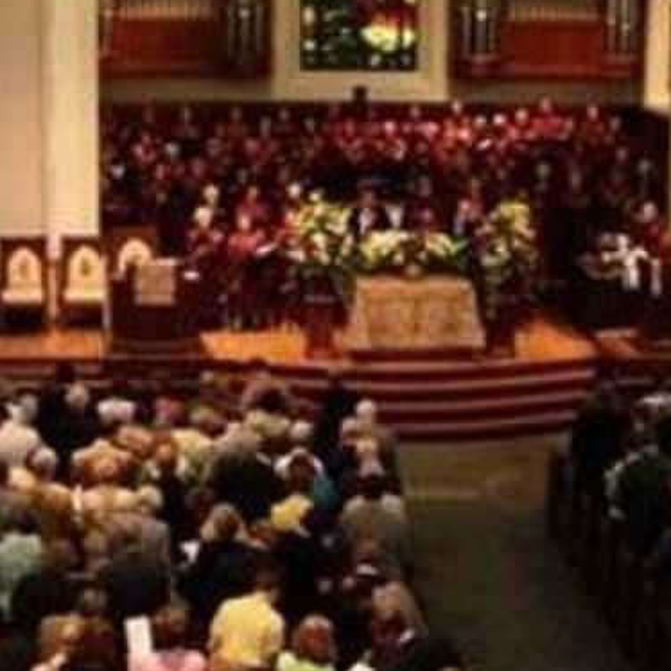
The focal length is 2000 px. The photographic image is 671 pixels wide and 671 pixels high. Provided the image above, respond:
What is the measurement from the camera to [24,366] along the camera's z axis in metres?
17.3

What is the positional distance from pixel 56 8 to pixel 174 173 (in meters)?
2.36

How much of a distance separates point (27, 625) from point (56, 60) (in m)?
10.2

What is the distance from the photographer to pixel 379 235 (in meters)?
17.9

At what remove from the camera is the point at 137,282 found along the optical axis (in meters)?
17.5

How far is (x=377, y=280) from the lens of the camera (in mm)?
17447

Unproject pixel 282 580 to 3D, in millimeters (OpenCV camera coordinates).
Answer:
(-261, 1207, 9976)

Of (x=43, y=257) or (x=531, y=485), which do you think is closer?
(x=531, y=485)

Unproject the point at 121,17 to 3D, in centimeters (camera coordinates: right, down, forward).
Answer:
(-226, -335, 2100)

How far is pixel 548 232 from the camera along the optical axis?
2055cm

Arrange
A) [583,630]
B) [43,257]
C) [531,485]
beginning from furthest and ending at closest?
[43,257], [531,485], [583,630]

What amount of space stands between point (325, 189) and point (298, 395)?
4.33 m

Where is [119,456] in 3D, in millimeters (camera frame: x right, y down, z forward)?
(-1218, 681, 11368)

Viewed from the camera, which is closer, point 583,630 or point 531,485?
point 583,630

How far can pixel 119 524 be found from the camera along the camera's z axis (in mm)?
10080

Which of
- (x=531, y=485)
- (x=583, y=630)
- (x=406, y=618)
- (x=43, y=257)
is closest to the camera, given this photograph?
(x=406, y=618)

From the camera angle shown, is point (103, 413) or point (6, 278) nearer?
point (103, 413)

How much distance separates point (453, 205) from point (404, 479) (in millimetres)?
5474

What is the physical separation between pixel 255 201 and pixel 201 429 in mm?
7620

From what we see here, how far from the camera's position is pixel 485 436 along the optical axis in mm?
17059

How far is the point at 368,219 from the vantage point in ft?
60.4

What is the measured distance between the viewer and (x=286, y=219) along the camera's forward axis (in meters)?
19.4

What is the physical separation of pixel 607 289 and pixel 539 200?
2.33 metres
